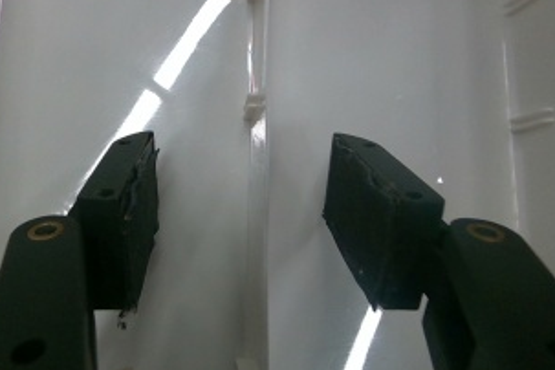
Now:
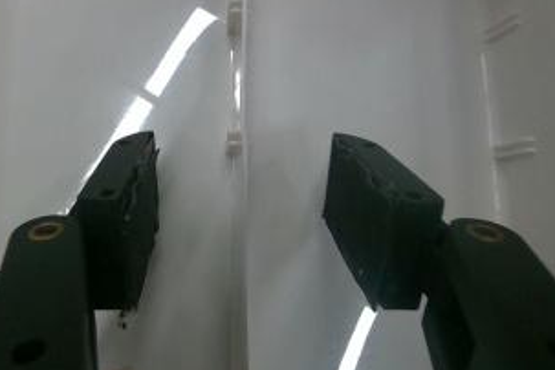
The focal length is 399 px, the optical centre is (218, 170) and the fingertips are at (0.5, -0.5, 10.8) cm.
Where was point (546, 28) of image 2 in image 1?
out of view
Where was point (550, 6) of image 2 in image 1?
out of view
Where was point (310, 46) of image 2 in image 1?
[326, 28]
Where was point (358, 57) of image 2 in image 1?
[374, 36]
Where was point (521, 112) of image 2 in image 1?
[540, 86]
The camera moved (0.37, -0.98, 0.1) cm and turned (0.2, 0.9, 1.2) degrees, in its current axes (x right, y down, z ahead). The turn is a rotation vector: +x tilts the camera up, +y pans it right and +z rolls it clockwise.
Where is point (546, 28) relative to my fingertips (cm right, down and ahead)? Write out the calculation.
In image 1: out of view, so can't triangulate
Depth ~ 11.3 cm
Right of the camera = (x - centre x) * depth / focal length = (546 - 218) * 11.3 / 399 = 9.3 cm
Down from the camera = (y - centre y) * depth / focal length = (28 - 170) * 11.3 / 399 = -4.0 cm
Offset = (right, down, depth) - fingertips = (9.3, -4.0, 11.3) - (0.5, -0.5, 10.8) = (8.8, -3.5, 0.5) cm
Would the fingertips close on that exact spot? no
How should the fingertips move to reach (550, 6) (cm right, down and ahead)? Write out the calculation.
In image 1: out of view, so can't triangulate
Depth ~ 11.3 cm
Right of the camera = (x - centre x) * depth / focal length = (550 - 218) * 11.3 / 399 = 9.4 cm
Down from the camera = (y - centre y) * depth / focal length = (6 - 170) * 11.3 / 399 = -4.6 cm
Offset = (right, down, depth) - fingertips = (9.4, -4.6, 11.3) - (0.5, -0.5, 10.8) = (8.9, -4.1, 0.5) cm
Would the fingertips close on that exact spot? no
